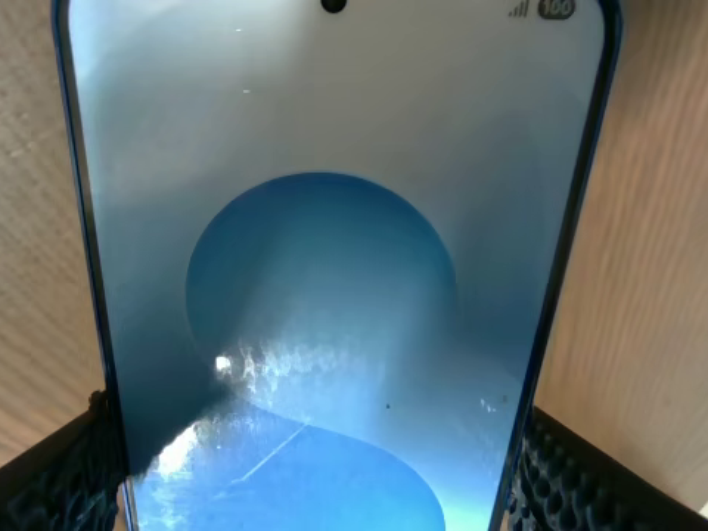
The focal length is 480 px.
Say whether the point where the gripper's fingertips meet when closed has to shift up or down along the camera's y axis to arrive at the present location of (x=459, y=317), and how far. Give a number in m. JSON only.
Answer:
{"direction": "up", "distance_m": 0.025}

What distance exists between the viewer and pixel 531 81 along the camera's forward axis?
2.70 inches

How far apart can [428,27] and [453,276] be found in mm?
37

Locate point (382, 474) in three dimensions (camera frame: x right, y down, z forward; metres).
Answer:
(0.005, 0.039, 0.091)

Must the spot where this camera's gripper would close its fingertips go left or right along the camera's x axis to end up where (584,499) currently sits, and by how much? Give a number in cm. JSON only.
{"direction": "right", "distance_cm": 4.0}

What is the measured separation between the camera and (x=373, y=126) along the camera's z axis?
70 mm

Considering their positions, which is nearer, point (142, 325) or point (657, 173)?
point (142, 325)

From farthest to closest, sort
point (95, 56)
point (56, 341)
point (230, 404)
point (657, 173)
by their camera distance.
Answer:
point (657, 173) > point (56, 341) > point (230, 404) > point (95, 56)

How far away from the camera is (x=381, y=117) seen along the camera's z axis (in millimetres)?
70

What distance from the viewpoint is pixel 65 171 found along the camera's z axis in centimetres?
12.1

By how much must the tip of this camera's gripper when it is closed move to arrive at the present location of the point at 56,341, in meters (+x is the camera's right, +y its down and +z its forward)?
(-0.094, -0.008, 0.063)

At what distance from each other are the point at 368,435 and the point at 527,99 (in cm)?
6.2

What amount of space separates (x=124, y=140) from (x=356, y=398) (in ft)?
0.186

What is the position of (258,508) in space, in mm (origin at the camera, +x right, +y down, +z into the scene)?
(-19, 48, 94)

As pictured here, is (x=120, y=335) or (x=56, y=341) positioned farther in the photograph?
(x=56, y=341)

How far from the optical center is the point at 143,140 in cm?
6.9

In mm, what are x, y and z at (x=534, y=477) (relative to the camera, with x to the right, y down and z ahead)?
(30, 36, 83)

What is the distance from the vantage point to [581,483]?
7.0 centimetres

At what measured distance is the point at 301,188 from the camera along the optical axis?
7.3 centimetres

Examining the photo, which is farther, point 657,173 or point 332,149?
point 657,173

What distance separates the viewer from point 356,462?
90 mm

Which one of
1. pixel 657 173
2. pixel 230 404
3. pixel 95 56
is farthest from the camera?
pixel 657 173

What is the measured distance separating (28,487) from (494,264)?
7.5 centimetres

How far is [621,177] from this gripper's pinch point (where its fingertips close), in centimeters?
16.6

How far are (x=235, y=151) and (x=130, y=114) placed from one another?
0.016 metres

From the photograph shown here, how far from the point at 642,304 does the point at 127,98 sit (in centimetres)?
28.7

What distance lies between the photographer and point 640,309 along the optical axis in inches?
10.99
